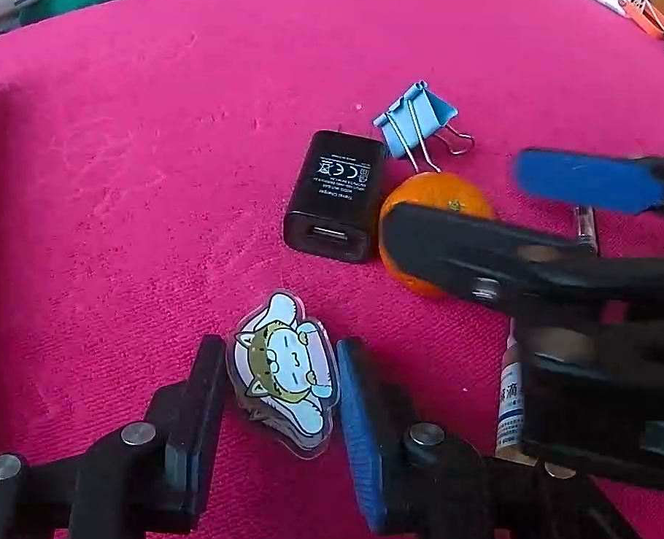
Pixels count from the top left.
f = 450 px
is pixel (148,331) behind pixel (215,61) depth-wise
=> No.
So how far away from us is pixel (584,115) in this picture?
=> Around 230 millimeters.
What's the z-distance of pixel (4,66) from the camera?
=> Around 209 millimeters.
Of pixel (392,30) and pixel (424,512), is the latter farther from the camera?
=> No.
